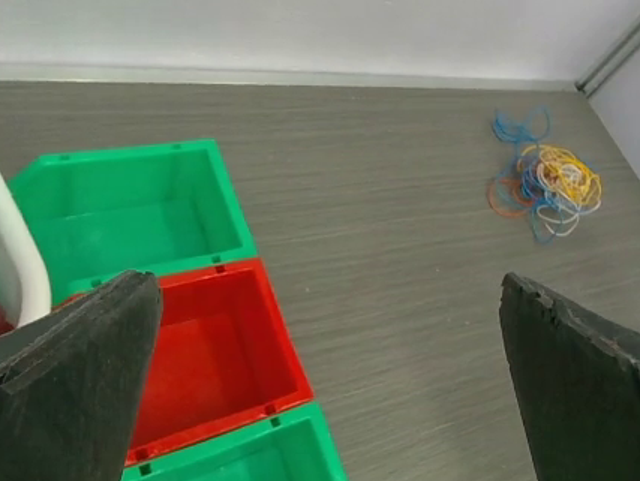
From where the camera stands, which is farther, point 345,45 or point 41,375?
point 345,45

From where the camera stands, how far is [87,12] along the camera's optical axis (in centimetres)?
57.8

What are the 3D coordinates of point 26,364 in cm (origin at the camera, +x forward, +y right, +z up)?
(8.9, -4.3, -1.8)

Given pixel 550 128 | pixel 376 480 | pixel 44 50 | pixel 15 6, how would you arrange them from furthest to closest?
pixel 550 128, pixel 44 50, pixel 15 6, pixel 376 480

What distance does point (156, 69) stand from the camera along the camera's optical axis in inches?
25.63

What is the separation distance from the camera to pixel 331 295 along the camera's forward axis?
1.876 ft

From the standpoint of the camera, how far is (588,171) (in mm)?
713

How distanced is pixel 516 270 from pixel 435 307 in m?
0.130

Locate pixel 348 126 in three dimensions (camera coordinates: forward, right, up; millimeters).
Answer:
(700, 34, 137)

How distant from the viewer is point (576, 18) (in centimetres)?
81.7

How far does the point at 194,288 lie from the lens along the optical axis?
451 mm

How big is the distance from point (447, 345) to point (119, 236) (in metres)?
0.328

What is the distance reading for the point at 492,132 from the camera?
2.595 feet

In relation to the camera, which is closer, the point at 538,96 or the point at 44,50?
the point at 44,50

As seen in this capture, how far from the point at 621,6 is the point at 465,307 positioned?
54.3 cm

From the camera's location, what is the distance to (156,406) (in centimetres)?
46.2

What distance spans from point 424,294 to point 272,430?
260mm
